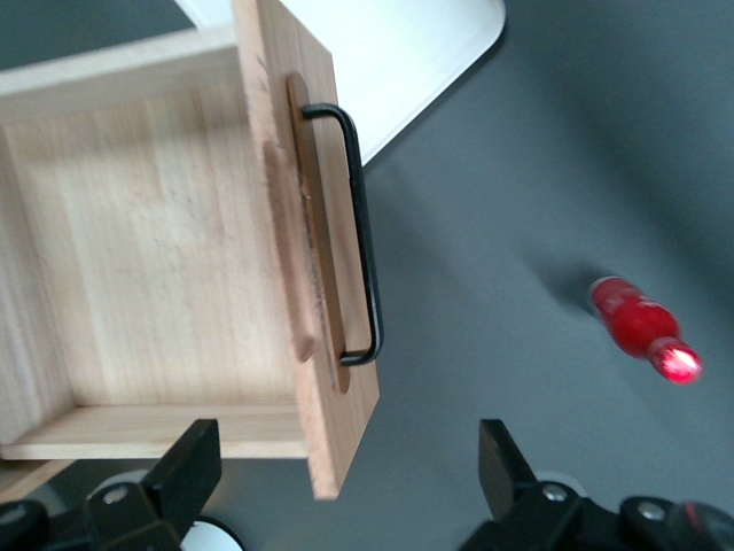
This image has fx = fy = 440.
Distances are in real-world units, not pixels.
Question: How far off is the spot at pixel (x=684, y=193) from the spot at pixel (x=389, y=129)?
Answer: 322 millimeters.

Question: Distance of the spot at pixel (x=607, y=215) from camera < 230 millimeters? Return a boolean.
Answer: False

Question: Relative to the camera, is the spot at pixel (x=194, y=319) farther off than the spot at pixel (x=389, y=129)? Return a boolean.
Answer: False

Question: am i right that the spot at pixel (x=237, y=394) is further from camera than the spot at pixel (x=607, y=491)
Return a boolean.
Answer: False

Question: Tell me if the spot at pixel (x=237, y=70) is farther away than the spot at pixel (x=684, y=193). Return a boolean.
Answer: False

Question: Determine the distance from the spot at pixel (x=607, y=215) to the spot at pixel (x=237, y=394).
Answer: 421 millimeters.

